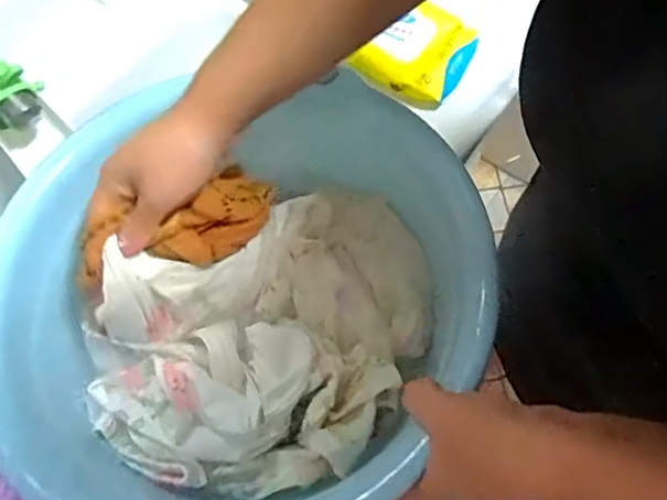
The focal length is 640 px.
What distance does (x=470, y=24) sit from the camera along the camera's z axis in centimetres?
62.5

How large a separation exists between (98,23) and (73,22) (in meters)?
0.025

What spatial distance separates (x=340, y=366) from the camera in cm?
44.9

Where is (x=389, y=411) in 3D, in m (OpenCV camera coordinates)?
(0.040, 0.113, 0.459)

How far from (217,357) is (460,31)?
40.0cm

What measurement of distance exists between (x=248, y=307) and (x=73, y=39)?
381 millimetres

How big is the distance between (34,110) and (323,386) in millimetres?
319

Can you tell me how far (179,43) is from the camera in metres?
0.692

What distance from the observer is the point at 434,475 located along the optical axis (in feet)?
1.168

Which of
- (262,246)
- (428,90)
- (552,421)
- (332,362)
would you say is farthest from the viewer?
(428,90)

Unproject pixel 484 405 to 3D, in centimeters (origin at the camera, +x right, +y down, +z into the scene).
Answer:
(8.2, 8.4, 35.0)

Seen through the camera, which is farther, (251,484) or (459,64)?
(459,64)

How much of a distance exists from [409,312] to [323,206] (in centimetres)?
11.4

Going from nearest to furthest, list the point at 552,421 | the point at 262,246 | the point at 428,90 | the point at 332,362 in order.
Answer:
the point at 552,421
the point at 332,362
the point at 262,246
the point at 428,90

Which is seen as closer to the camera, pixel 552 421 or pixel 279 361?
pixel 552 421

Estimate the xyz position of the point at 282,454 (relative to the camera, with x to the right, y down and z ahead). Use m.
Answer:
(-0.034, 0.138, 0.447)

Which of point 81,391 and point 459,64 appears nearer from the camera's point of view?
point 81,391

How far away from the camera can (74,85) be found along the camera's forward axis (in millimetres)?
657

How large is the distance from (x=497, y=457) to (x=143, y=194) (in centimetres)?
27.2

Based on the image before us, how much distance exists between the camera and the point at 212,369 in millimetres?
460

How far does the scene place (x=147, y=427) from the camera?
0.464 meters

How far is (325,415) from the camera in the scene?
440mm

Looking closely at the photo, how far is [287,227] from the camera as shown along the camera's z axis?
51.1 cm
